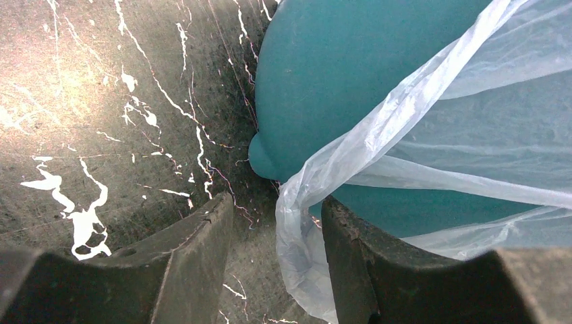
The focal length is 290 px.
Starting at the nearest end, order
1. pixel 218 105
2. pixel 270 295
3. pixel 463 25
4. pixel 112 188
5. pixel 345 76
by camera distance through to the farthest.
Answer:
pixel 463 25
pixel 345 76
pixel 112 188
pixel 218 105
pixel 270 295

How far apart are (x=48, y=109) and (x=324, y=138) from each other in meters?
0.128

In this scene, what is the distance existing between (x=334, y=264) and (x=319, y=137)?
0.205 feet

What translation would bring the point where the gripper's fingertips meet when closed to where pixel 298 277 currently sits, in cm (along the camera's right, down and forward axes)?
(1.2, 4.2, 0.3)

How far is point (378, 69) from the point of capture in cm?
11.7

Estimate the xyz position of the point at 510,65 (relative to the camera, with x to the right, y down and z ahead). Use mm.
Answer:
(82, -36, 103)

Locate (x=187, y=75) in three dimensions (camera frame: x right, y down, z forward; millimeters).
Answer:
(-57, -54, 177)

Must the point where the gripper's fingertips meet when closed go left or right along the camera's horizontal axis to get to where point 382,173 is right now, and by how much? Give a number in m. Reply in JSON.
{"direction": "right", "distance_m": 0.048}

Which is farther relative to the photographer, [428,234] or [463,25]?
[428,234]

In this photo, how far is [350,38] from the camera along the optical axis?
12.3 centimetres

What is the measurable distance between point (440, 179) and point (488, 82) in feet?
0.140

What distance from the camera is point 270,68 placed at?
0.166 m

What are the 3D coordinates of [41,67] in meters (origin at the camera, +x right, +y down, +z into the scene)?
(-0.106, -0.043, 0.128)

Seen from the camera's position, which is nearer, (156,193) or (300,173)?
(300,173)

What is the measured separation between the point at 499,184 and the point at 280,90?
11.1 centimetres

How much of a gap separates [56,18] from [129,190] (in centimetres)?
8.6

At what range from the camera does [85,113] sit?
140mm

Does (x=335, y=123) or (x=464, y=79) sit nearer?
(x=464, y=79)

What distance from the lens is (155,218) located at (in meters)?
0.164

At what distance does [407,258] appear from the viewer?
0.223 feet

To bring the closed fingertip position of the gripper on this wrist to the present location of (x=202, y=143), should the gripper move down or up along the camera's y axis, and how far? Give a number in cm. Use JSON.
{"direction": "up", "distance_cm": 3.1}

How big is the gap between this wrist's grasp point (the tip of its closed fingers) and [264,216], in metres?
0.077

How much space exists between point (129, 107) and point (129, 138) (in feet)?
0.054

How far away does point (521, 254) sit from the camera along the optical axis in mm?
34

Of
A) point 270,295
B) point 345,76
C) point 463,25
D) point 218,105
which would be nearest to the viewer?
point 463,25

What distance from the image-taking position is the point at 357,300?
8.0 cm

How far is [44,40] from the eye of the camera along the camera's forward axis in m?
0.129
